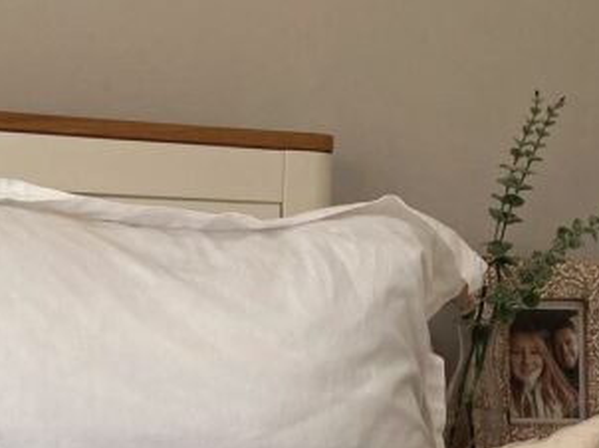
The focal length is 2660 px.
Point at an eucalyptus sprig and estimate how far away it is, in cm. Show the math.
Pixel: (536, 264)
Endpoints: (469, 411), (564, 98)
Apparent size = sqrt((564 - 469)^2 + (411 - 98)^2) = 327 px
Actual size ≈ 37.4 cm
Depth = focal length * actual size / apparent size = 2660 * 37.4 / 327 = 304.2 cm
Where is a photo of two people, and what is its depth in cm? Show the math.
Pixel: (546, 363)
Endpoints: (542, 423), (554, 302)
Apparent size = sqrt((554 - 542)^2 + (423 - 302)^2) = 122 px
Actual size ≈ 14.2 cm
Depth = focal length * actual size / apparent size = 2660 * 14.2 / 122 = 309.6 cm
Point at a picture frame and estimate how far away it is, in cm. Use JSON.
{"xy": [558, 355], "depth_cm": 310.6}
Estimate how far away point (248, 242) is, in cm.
250.4
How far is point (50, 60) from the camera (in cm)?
295.9
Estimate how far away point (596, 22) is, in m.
3.314
